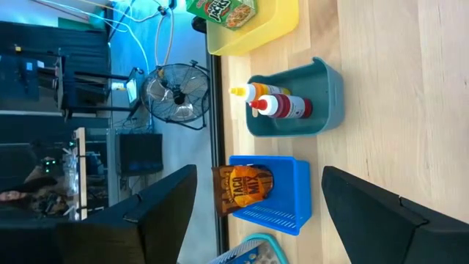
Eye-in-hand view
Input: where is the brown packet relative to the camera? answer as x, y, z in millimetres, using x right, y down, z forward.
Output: [12, 83, 408]
